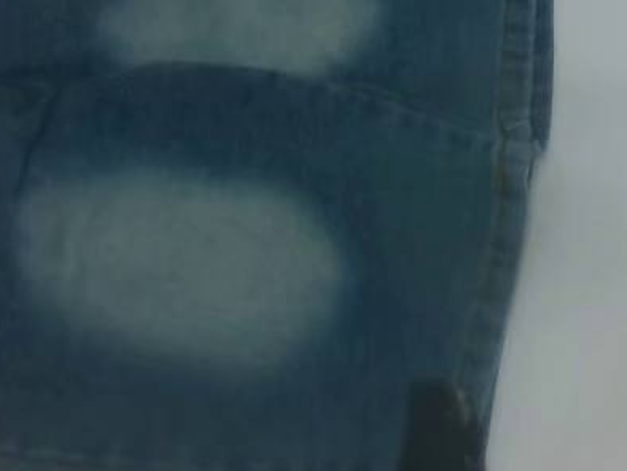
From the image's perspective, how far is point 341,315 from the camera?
45.1cm

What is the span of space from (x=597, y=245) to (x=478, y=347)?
0.083 metres

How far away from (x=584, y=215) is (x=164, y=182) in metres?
0.210

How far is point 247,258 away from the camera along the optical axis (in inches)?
18.43

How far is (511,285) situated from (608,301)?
0.047 metres

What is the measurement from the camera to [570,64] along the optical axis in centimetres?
51.9

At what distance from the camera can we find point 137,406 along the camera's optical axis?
1.466 feet

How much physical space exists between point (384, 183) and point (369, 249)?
1.36 inches

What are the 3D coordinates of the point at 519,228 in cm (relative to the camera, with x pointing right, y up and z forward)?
(9.9, 0.3, 46.6)

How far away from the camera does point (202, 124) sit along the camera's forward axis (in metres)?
0.492

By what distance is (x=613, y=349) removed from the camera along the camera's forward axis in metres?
0.448

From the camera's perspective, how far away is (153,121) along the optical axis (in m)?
0.499

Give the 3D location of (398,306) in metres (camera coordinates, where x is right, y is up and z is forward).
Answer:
(0.040, -0.033, 0.451)

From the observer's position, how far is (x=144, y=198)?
488mm

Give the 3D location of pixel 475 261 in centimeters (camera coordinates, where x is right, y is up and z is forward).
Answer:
(7.7, -1.2, 45.9)

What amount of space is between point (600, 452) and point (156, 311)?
21.2 cm

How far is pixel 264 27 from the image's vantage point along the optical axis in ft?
1.747

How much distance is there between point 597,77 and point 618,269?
11.2 cm
